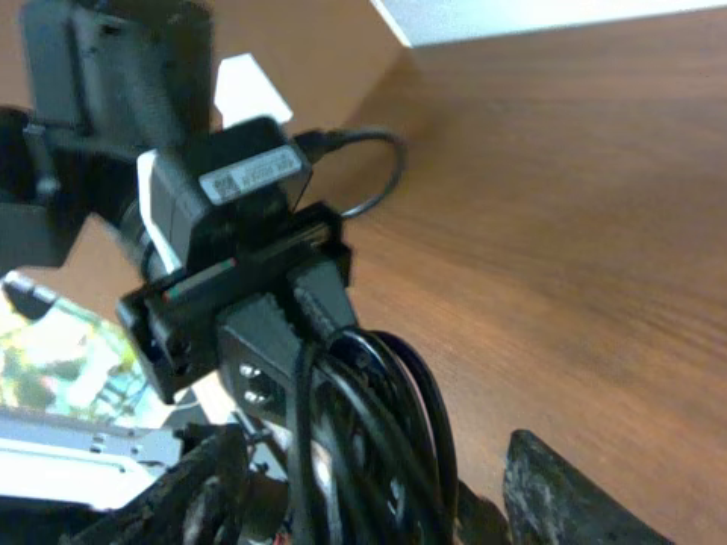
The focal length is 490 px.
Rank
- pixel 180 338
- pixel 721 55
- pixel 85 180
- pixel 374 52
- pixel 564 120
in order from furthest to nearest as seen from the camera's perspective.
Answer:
pixel 374 52, pixel 564 120, pixel 721 55, pixel 85 180, pixel 180 338

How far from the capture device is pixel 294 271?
0.657 ft

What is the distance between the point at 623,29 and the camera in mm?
655

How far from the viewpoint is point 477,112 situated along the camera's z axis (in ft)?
2.507

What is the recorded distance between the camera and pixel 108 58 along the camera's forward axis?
19.6 centimetres

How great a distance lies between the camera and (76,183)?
0.241 metres

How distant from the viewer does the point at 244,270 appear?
0.631 ft

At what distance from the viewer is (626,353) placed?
0.415m

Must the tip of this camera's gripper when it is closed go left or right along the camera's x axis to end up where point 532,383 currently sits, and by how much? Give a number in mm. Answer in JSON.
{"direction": "right", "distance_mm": 155}

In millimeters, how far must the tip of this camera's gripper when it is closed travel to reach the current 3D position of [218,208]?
92

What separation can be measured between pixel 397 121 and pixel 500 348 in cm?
55.5

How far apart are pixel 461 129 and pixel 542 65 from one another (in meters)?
0.150

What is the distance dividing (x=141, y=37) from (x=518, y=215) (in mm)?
479

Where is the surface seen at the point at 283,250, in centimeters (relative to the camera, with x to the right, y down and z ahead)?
(-3.2, -0.9, 20.2)

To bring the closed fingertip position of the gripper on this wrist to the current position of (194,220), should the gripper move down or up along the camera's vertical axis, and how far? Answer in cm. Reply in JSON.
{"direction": "up", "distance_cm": 5.1}

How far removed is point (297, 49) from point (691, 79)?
688 mm

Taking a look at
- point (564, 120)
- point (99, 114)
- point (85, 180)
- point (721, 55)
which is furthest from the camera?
point (564, 120)

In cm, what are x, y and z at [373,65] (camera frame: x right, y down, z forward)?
(2.2, -44.1, 104.5)

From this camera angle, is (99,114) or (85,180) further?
(85,180)

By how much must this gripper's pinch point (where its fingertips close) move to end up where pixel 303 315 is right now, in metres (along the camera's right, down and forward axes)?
(-0.026, -0.018, 0.100)

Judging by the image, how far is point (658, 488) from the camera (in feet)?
1.138

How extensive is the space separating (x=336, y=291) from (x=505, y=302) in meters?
0.368

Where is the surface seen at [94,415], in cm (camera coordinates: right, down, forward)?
(-132.9, 70.9, 246.4)

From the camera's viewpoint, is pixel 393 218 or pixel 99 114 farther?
pixel 393 218

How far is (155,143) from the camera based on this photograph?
0.216 m

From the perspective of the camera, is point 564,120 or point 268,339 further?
point 564,120

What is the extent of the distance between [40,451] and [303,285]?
32.1 centimetres
